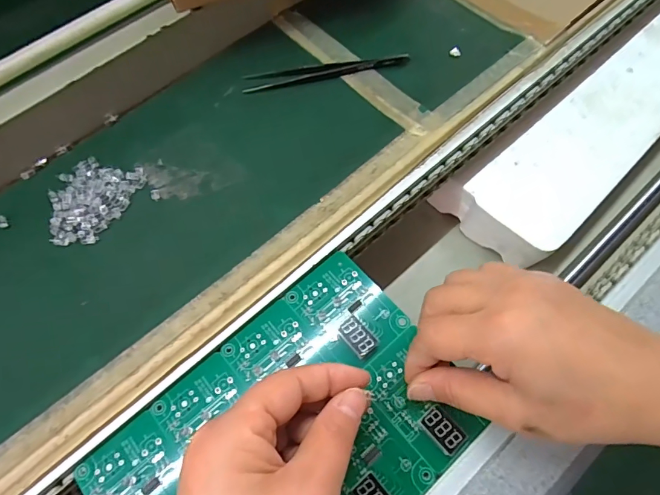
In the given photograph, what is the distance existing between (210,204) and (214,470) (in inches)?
7.31

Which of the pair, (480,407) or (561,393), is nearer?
(561,393)

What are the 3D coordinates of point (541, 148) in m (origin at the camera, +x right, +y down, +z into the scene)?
(0.190, -0.089, 0.382)

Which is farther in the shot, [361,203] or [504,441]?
[361,203]

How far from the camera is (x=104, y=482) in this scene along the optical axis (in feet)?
0.785

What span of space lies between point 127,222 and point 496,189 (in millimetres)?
295

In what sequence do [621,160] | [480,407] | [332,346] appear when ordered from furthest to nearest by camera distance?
[621,160], [332,346], [480,407]

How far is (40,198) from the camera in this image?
306 mm

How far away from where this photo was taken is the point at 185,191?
0.305 meters

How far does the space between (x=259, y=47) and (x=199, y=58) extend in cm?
5.2

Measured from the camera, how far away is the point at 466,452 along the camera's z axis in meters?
0.235

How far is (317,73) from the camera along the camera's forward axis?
13.55 inches

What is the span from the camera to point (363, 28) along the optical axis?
14.71 inches

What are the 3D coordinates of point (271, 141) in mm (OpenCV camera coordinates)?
(-44, -80, 320)

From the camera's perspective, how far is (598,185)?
369 millimetres

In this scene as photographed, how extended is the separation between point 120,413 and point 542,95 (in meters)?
0.414

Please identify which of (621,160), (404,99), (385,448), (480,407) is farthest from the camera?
(621,160)

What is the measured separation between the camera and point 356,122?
325 millimetres

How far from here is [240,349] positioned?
0.874 ft

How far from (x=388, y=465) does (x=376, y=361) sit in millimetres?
56

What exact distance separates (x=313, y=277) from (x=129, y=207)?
5.51 inches

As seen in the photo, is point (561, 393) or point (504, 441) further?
point (504, 441)

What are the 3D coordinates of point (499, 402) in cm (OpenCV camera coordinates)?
(8.2, 7.5, 20.7)
